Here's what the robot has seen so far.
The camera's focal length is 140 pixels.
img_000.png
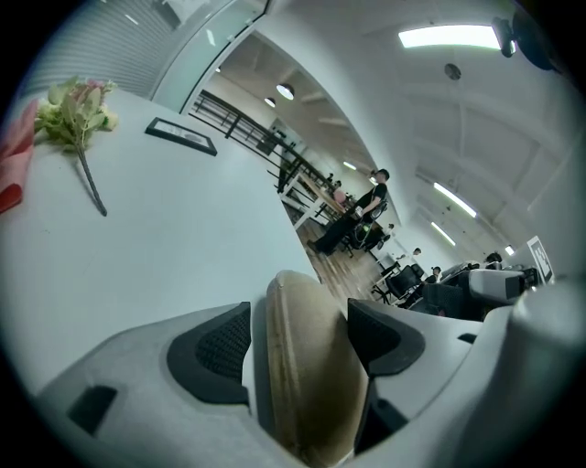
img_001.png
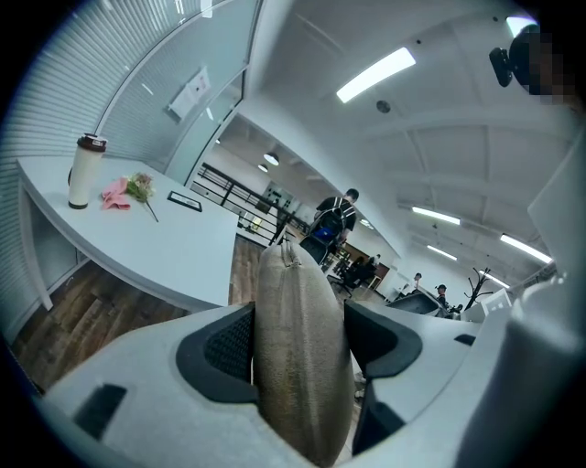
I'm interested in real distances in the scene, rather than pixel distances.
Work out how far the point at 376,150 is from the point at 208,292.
roughly 435 cm
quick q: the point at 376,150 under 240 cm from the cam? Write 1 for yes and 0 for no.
0
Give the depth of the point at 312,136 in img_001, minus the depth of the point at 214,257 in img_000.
256 cm
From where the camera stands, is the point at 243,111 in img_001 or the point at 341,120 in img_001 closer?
the point at 243,111 in img_001
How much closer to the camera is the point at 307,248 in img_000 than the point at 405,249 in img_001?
346 cm
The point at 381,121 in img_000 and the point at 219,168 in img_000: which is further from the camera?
the point at 381,121 in img_000
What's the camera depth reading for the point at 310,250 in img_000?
roughly 211 cm
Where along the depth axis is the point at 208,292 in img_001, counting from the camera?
roughly 28 cm
